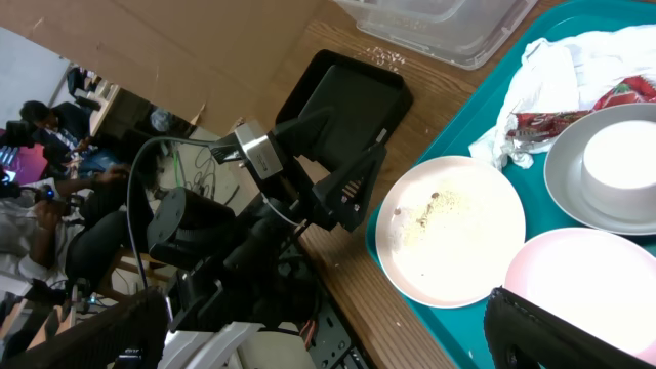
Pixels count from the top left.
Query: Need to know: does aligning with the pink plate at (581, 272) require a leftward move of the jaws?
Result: No
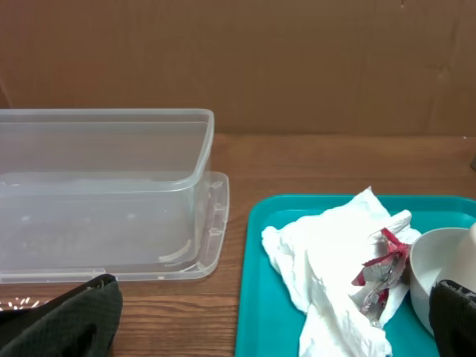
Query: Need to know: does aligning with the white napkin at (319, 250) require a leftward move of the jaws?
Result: No
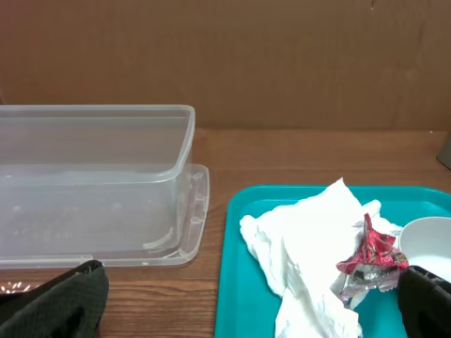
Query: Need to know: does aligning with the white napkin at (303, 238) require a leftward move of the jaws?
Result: No
